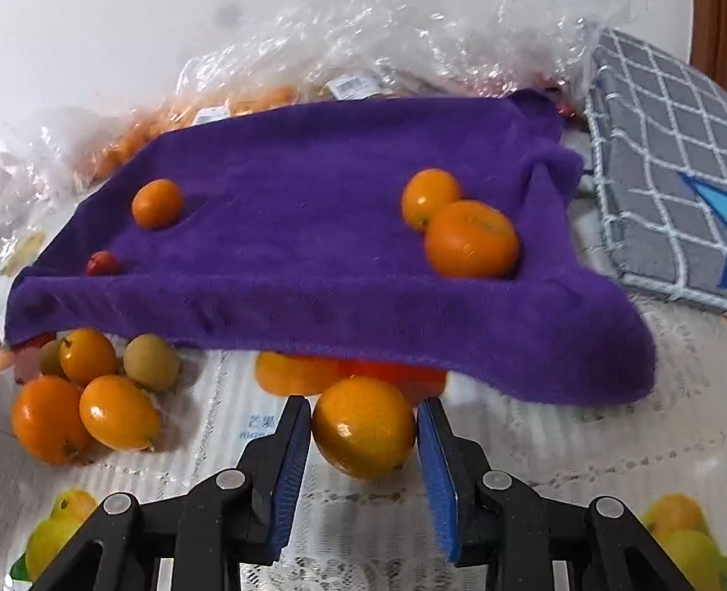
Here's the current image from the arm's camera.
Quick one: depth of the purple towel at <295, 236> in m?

I'd say 0.215 meters.

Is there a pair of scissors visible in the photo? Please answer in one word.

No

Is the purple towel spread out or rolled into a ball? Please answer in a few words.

It is spread out.

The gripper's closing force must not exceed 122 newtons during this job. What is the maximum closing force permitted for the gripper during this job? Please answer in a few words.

122 newtons

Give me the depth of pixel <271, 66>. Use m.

Looks like 0.352 meters.

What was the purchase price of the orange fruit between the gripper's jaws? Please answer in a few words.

The photo cannot tell.

